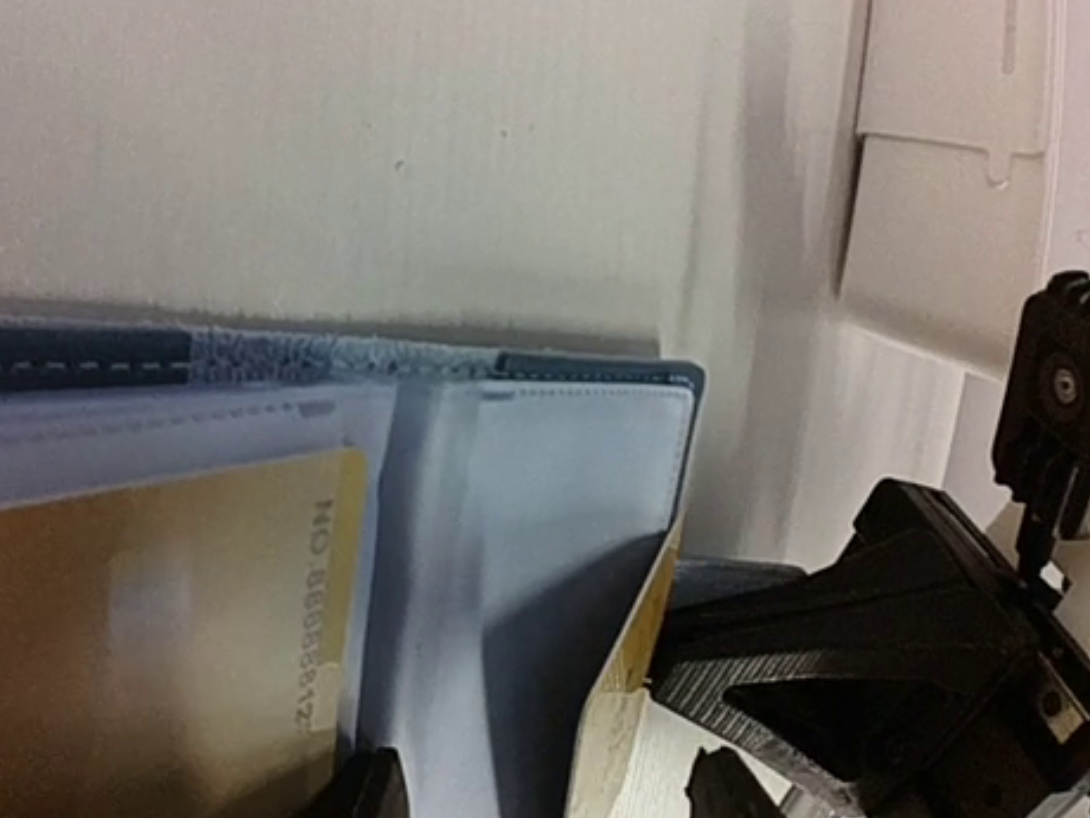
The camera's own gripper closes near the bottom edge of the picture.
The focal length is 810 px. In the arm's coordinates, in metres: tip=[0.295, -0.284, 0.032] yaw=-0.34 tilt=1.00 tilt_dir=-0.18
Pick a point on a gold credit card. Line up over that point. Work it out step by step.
Gold credit card: at (88, 686)
Going straight down, the gripper lands at: (432, 740)
Offset right in the image ~ -0.042 m
Offset up in the image ~ 0.036 m
Image right, in the arm's axes = (cos(yaw), sin(yaw)) = (cos(-0.34), sin(-0.34)) = (0.943, -0.333)
Image up, in the arm's axes = (-sin(yaw), cos(yaw)) = (0.333, 0.943)
Move = offset right * image right + offset up * image up = -0.042 * (0.943, -0.333) + 0.036 * (0.333, 0.943) = (-0.028, 0.048) m
Goal = tip + move = (0.295, -0.284) + (-0.028, 0.048) = (0.267, -0.236) m
Length of the move = sqrt((-0.028)**2 + 0.048**2) = 0.056 m
Lined up already (within 0.02 m)? 0.056 >= 0.02, so no
